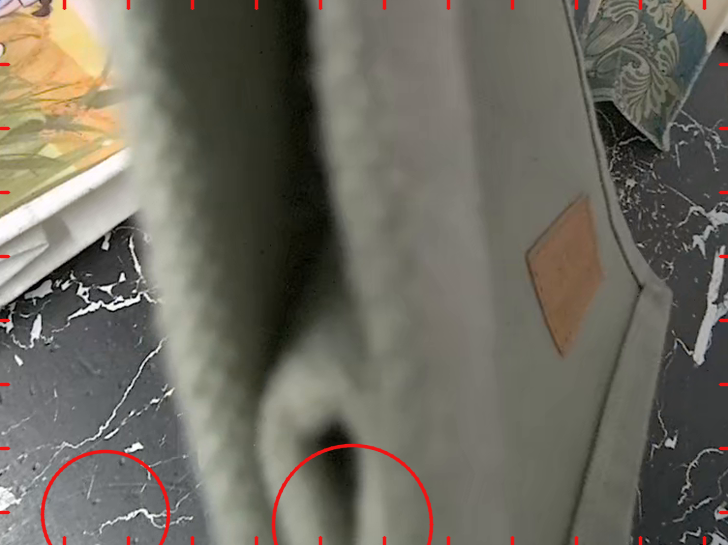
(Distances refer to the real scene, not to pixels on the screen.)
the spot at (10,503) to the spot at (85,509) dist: 3.5 cm.
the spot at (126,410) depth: 36.7 cm.
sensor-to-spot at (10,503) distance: 35.3 cm.
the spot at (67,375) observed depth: 37.2 cm.
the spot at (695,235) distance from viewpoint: 41.1 cm.
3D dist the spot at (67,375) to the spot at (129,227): 8.1 cm.
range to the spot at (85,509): 35.2 cm.
